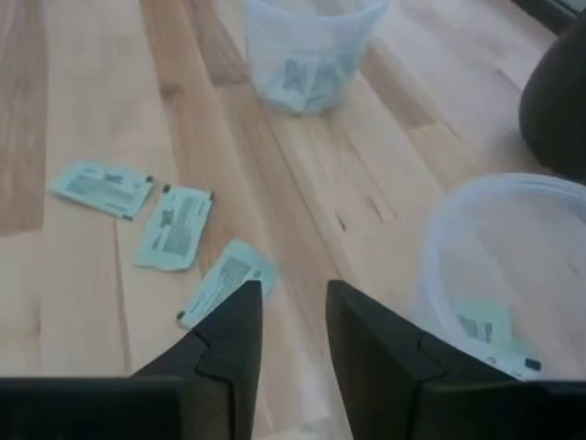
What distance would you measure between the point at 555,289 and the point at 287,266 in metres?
0.16

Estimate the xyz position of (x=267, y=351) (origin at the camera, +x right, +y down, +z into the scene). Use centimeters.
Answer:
(-1.3, 6.8, 21.1)

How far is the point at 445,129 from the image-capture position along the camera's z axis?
1.101ft

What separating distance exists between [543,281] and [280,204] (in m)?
0.17

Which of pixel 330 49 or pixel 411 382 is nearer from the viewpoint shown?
pixel 411 382

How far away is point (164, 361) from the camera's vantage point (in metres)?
0.06

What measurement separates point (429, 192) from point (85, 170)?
23.7 cm

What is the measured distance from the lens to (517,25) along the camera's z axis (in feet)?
1.48

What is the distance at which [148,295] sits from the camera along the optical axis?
0.22 m

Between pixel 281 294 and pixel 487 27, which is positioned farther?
pixel 487 27

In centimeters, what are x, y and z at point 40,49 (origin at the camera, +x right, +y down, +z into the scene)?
(-22.7, -15.4, 35.0)

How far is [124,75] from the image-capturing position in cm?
33.9

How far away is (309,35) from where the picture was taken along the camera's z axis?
0.26 metres

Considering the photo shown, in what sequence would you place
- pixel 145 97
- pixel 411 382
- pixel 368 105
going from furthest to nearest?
pixel 368 105 > pixel 145 97 > pixel 411 382

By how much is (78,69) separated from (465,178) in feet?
1.06

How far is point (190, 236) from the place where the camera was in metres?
0.25

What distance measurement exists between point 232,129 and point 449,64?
219mm

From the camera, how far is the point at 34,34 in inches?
14.28

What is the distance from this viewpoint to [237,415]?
0.06m

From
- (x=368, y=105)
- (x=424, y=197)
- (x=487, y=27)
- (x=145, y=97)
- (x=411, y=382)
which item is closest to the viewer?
(x=411, y=382)

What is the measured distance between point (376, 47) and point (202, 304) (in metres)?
0.30

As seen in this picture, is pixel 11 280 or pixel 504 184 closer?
pixel 504 184

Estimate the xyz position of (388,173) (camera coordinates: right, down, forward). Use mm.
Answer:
(67, -33, 299)
